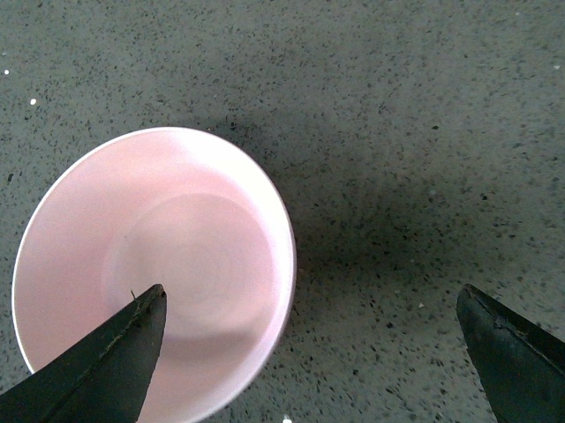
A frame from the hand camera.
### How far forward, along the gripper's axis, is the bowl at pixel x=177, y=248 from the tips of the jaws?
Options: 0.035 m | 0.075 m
0.075 m

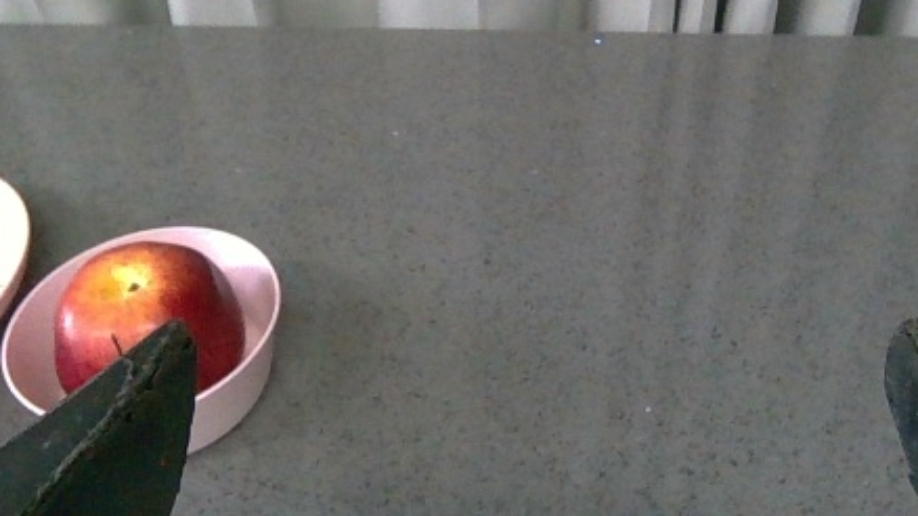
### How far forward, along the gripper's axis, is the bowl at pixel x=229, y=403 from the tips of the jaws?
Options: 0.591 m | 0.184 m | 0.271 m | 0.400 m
0.184 m

